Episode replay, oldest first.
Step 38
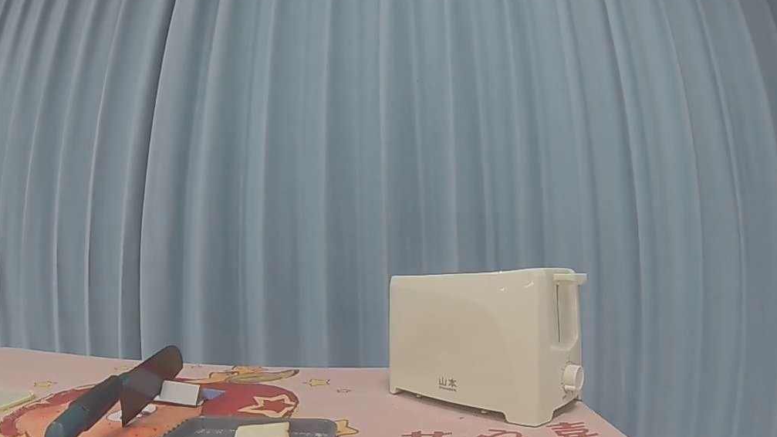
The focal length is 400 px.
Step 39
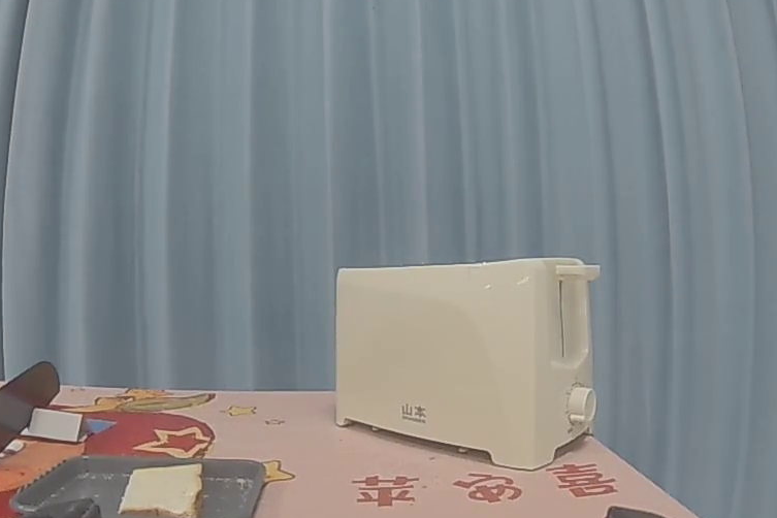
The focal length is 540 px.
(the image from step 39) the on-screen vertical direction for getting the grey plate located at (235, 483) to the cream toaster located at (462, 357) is up
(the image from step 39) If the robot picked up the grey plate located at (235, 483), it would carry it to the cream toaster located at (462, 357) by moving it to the right in the frame.
